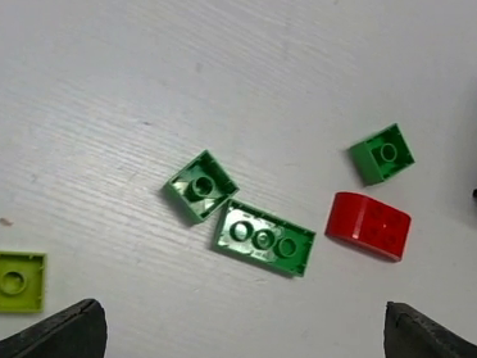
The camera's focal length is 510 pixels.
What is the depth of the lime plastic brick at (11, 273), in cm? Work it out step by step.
Real size ≈ 3.2 cm
Edge pixels: (10, 312), (13, 252)
Size in pixels = √((13 - 10)² + (312 - 252)²) = 60 px
Depth = focal length · real size / size in pixels = 510 · 3.2 / 60 = 27.2 cm
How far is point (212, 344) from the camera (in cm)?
32.3
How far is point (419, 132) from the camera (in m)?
0.388
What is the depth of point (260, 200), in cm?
33.9
